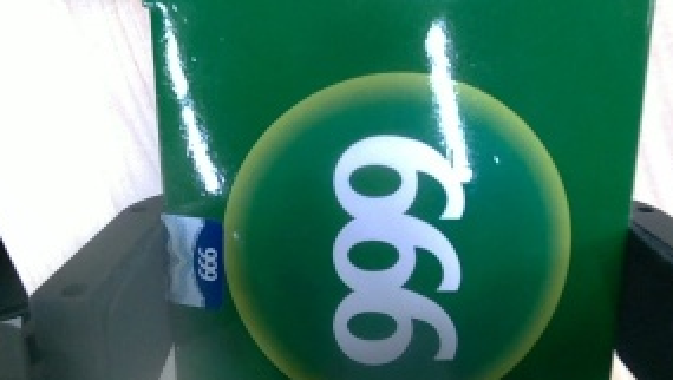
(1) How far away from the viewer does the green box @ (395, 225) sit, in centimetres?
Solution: 7.8 centimetres.
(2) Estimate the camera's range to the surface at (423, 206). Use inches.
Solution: 3.1 inches.
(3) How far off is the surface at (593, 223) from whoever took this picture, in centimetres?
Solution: 7.9 centimetres.
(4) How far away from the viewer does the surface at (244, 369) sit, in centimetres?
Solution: 8.5 centimetres.
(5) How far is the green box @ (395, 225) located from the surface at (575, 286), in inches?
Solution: 1.2 inches.
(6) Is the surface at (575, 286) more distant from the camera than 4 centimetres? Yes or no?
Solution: Yes.
